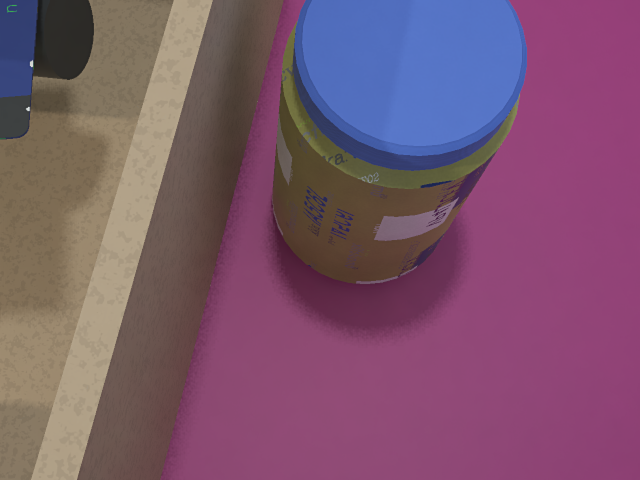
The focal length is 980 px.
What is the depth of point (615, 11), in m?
0.437
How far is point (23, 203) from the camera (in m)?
0.387
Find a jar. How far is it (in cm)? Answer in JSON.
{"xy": [389, 126], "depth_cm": 26.7}
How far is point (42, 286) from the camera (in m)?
0.378
